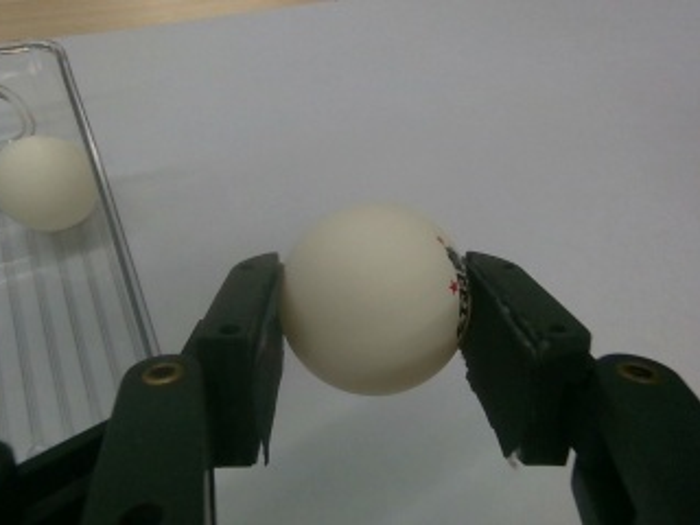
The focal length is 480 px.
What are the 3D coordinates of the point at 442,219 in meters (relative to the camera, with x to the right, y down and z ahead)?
(0.049, -0.023, 0.256)

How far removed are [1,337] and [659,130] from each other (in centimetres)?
40.0

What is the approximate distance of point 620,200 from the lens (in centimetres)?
28.8

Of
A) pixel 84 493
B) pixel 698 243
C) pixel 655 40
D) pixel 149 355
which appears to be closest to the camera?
pixel 84 493

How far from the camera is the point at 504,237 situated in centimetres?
25.7

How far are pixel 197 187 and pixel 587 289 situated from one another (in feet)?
0.674

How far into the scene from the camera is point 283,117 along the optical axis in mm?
274

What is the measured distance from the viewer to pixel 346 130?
0.913 feet

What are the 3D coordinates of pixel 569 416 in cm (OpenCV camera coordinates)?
(3.3, 2.4, 7.4)

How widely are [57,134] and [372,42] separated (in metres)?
0.208

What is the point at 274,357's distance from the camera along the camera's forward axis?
87 mm

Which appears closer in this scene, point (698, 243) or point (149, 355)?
point (149, 355)

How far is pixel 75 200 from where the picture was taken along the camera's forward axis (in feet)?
0.631

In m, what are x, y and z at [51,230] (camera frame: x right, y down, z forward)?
(-0.128, -0.014, 0.196)

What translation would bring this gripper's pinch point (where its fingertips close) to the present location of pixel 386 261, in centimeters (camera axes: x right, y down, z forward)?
(0.2, -0.8, -4.1)

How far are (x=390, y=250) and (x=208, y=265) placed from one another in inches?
6.26

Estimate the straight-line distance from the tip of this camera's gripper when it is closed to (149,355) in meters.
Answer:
0.118

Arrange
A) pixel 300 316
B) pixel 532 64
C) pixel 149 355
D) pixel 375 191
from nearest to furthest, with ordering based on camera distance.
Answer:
pixel 300 316, pixel 149 355, pixel 375 191, pixel 532 64

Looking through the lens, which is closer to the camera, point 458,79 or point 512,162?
point 512,162

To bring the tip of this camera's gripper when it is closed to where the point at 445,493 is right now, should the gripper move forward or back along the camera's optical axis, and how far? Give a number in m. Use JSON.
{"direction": "forward", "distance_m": 0.069}

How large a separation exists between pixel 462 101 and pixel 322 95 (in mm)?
92

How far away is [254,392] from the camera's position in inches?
2.87

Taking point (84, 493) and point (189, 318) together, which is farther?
point (189, 318)

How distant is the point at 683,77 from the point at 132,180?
40.5 centimetres

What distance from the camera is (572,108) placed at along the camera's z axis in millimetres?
329

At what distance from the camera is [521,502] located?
0.187 m

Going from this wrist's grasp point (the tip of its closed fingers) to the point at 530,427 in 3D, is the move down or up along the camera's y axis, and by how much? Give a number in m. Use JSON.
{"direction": "down", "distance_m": 0.018}
